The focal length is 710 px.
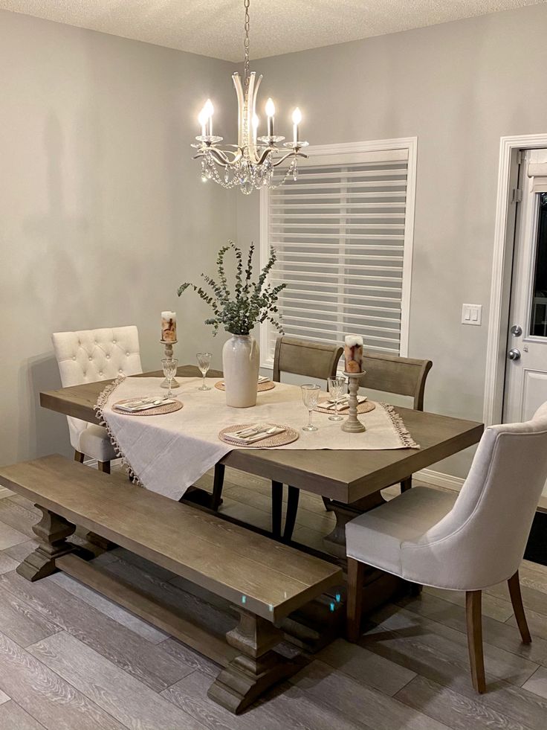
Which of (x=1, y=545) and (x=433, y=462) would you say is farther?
(x=1, y=545)

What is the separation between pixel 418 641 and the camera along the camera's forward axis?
275 centimetres

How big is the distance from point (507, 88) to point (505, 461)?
96.7 inches

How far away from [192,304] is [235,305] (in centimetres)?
209

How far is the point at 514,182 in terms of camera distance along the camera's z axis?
12.9 feet

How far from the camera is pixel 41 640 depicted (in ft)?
8.99

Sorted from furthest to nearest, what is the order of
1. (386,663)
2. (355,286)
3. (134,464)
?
(355,286) > (134,464) > (386,663)

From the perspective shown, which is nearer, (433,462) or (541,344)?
(433,462)

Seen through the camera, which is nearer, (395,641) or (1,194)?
(395,641)

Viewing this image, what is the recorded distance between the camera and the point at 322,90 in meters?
4.65

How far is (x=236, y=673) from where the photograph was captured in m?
2.43

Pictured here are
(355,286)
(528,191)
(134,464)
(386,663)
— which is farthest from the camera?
(355,286)

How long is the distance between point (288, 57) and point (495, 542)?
3.66 meters

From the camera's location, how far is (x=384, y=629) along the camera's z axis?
2834 millimetres

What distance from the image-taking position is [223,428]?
2932mm

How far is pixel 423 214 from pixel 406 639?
2523 millimetres

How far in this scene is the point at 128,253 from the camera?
185 inches

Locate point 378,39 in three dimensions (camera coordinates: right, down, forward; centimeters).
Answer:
(64, -199, 431)

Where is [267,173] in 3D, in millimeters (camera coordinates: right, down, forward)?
(-30, -921, 3408)

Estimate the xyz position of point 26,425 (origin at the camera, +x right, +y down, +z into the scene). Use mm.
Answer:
(-1507, 367, 4312)

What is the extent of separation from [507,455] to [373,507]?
0.93 metres

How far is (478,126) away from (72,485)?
9.49 feet

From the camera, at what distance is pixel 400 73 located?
4.25 meters
